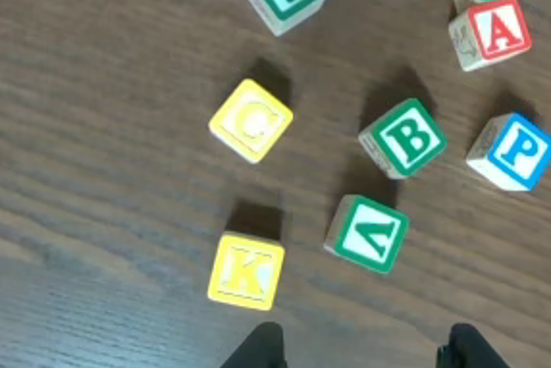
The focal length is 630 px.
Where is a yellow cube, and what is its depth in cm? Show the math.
Pixel: (249, 124)
Edge pixels: (225, 101), (276, 142)
Span in pixels = √((276 - 225)² + (142 - 101)²) = 65 px
True span ≈ 3.1 cm
Depth = focal length × true span / span in pixels = 630 × 3.1 / 65 = 30.0 cm
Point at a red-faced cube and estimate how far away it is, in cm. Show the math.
Pixel: (490, 31)
Edge pixels: (456, 44), (525, 21)
Span in pixels = √((525 - 456)² + (44 - 21)²) = 73 px
True span ≈ 3.8 cm
Depth = focal length × true span / span in pixels = 630 × 3.8 / 73 = 32.8 cm
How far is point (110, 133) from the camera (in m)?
0.31
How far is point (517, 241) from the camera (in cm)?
35.1
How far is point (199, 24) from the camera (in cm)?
32.5
